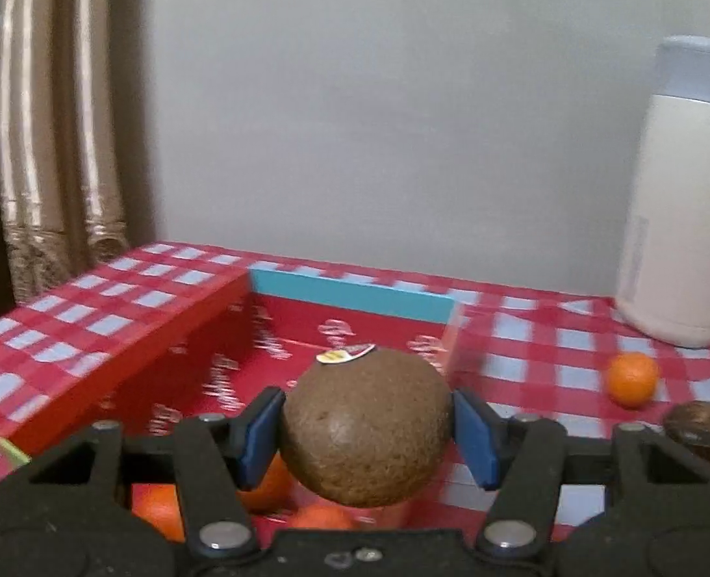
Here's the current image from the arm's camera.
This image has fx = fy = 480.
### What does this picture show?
A gripper holds a round brown object with a small sticker on it, above a table with a red box and some orange fruit.

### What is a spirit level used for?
A spirit level is used to check whether a surface is horizontal or vertical.

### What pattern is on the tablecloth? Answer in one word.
Checkered

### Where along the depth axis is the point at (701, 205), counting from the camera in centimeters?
30.7

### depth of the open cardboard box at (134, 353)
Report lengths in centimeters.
25.9

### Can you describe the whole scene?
A black gripper with blue pads holds a round brown object with a sticker in front of an open red box containing orange fruit. The table also has a small orange fruit, a dark object at the right edge and a white container with a greyish lid. Behind it are a plain grey wall and a shiny beige curtain.

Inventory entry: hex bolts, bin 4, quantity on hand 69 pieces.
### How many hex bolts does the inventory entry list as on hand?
The entry lists 69 pieces on hand.

